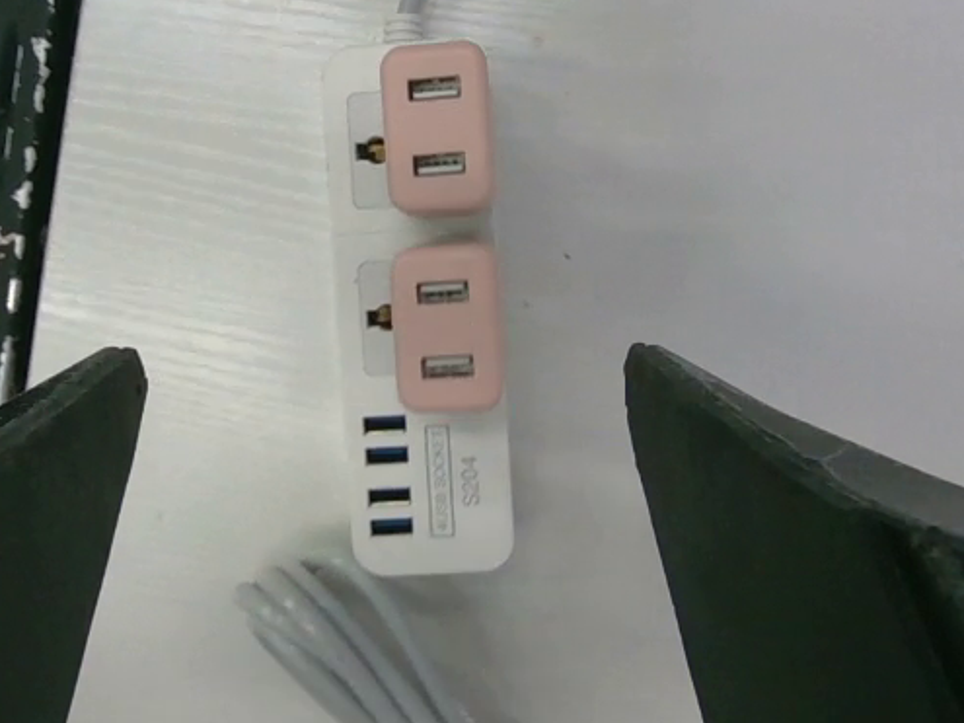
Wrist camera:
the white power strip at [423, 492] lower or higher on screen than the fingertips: lower
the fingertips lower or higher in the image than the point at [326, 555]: higher
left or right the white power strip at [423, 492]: right
